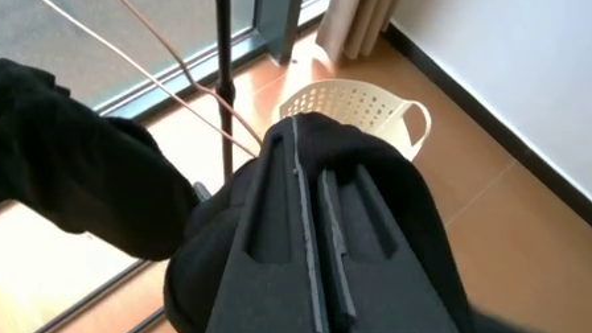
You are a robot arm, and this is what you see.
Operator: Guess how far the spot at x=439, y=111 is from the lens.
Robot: The camera is 178.8 cm from the spot at x=439, y=111.
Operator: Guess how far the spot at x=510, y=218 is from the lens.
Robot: The camera is 159.0 cm from the spot at x=510, y=218.
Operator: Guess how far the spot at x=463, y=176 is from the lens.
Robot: The camera is 165.2 cm from the spot at x=463, y=176.
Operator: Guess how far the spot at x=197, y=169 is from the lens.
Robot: The camera is 159.1 cm from the spot at x=197, y=169.
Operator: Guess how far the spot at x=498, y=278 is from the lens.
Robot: The camera is 147.7 cm from the spot at x=498, y=278.
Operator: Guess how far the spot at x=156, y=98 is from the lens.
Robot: The camera is 154.4 cm from the spot at x=156, y=98.
